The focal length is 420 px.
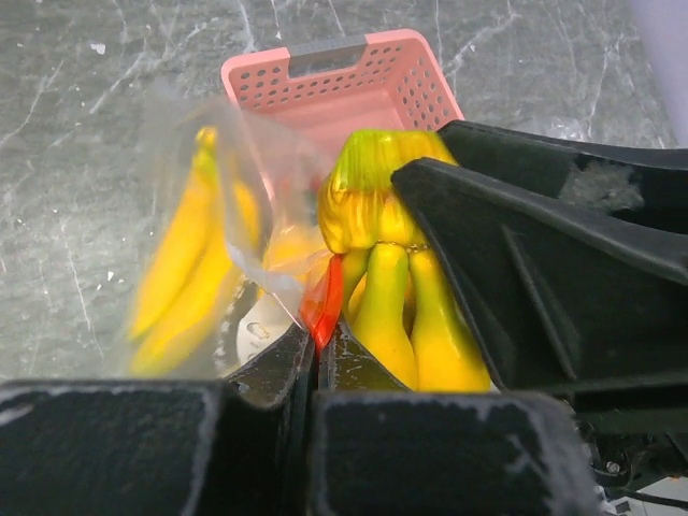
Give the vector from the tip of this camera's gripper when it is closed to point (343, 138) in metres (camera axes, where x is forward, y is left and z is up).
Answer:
(0.306, 0.001, 0.151)

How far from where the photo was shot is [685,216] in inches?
5.15

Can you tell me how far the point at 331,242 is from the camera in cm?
15.3

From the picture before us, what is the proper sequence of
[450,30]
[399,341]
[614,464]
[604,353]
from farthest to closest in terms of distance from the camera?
[450,30] → [614,464] → [399,341] → [604,353]

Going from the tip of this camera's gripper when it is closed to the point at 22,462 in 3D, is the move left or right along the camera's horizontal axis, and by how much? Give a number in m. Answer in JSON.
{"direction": "left", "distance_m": 0.025}

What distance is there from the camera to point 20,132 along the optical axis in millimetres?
360

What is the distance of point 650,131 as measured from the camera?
0.626 metres

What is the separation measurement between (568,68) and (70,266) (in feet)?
2.194

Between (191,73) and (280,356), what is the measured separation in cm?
41.1

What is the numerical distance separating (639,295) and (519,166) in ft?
0.211

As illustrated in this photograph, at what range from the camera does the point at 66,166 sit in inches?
14.37

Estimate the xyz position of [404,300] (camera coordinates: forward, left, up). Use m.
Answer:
(0.149, -0.022, -0.014)

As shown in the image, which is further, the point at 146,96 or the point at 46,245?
the point at 146,96

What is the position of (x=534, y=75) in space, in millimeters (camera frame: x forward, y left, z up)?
(574, -264, 255)

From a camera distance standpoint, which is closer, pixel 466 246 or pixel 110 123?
pixel 466 246

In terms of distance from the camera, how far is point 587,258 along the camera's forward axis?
0.351 ft

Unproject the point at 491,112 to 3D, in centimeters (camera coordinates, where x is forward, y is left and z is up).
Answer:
(53.3, -19.0, 18.9)

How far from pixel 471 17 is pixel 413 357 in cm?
57.4

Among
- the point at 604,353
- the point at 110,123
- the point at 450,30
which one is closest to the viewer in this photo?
the point at 604,353

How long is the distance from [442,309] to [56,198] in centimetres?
35.9

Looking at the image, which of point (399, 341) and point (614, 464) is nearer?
point (399, 341)

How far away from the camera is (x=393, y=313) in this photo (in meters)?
0.139

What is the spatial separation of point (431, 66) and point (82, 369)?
1.363 feet

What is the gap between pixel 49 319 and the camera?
336 millimetres

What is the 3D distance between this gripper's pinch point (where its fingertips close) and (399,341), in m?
0.022

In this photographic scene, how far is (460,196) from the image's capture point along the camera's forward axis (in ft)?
0.399

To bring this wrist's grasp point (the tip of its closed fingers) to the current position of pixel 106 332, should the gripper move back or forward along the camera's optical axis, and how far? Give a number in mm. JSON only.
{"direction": "forward", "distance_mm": 197}
